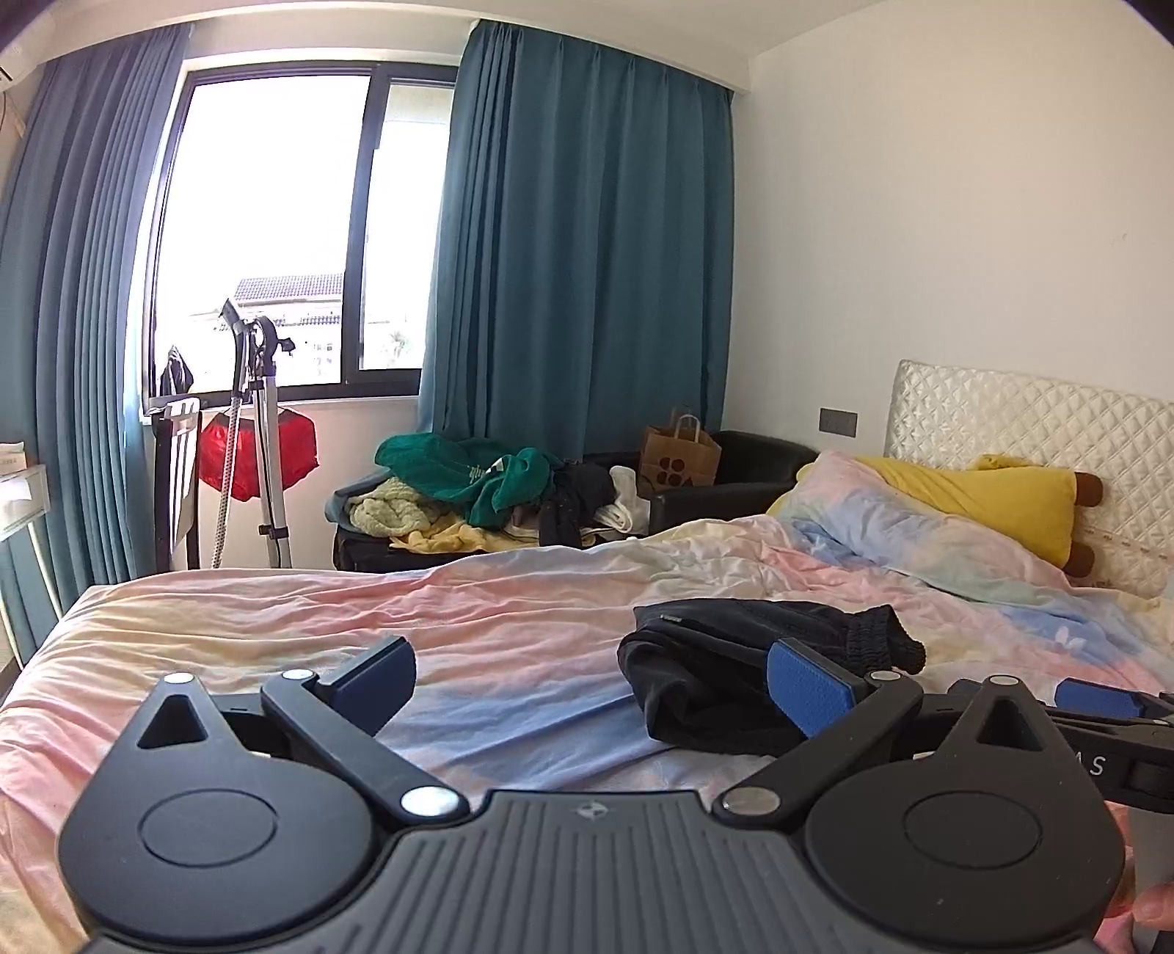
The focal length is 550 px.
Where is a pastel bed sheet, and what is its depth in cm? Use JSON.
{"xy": [523, 700], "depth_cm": 59.2}
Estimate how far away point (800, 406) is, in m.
2.027
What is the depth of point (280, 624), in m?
0.659
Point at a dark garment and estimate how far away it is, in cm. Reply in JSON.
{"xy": [695, 657], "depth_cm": 55.9}
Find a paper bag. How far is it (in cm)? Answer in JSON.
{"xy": [679, 455], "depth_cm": 208.1}
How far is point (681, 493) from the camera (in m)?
1.595
